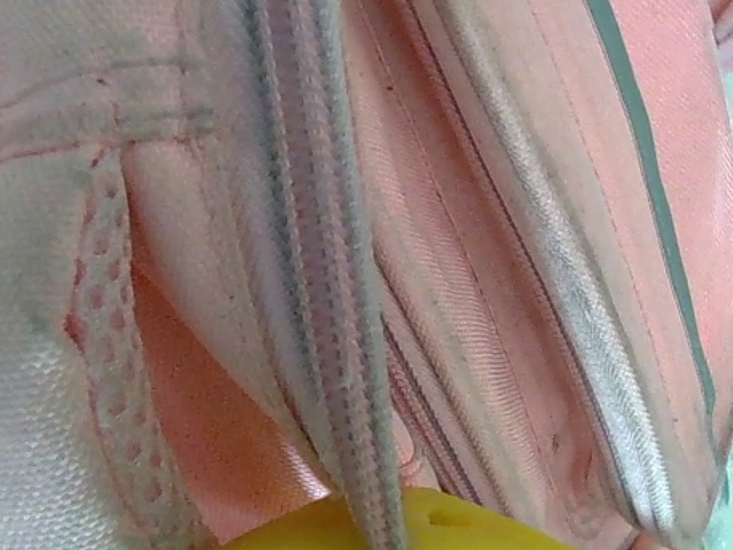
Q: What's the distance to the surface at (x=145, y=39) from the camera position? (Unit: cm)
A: 6.8 cm.
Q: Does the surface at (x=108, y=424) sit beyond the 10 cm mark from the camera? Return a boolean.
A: False
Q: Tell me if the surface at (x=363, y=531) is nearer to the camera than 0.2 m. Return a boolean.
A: True
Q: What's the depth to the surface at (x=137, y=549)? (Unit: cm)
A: 7.1 cm.
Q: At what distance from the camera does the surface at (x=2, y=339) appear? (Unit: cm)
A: 6.5 cm.
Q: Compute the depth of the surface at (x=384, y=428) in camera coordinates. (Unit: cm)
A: 7.2 cm.
